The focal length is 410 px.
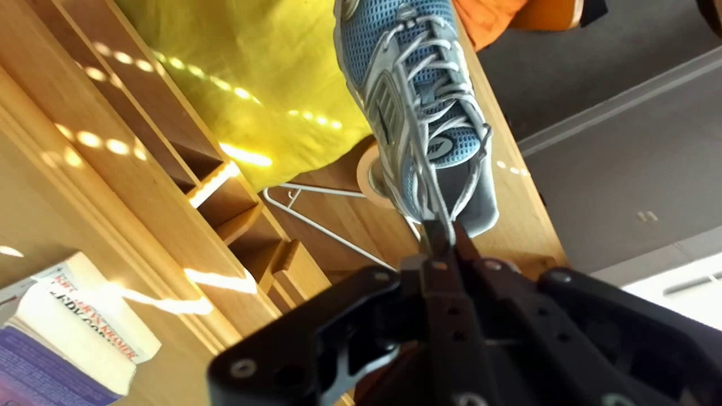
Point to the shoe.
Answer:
[388,113]

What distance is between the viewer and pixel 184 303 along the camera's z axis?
355 millimetres

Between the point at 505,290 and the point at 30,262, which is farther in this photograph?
the point at 30,262

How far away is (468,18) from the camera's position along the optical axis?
626 mm

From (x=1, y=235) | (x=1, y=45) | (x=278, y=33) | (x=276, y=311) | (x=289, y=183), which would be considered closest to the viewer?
(x=1, y=45)

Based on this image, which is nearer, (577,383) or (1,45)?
(577,383)

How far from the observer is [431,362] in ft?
0.256

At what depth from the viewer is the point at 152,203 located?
357 mm

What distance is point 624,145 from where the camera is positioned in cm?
109.8

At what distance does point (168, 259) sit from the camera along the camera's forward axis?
0.352 m

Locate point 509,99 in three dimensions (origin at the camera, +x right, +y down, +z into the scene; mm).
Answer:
(473, -336, 1335)

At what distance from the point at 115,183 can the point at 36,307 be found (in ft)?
0.358

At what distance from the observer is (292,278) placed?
57.0 centimetres

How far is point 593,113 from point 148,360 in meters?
1.362

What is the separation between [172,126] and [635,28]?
1.306 metres

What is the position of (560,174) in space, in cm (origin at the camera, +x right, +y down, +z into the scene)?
(54.6, -8.0, 114.2)

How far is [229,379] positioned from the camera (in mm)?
82

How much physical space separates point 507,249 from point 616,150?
56.6cm
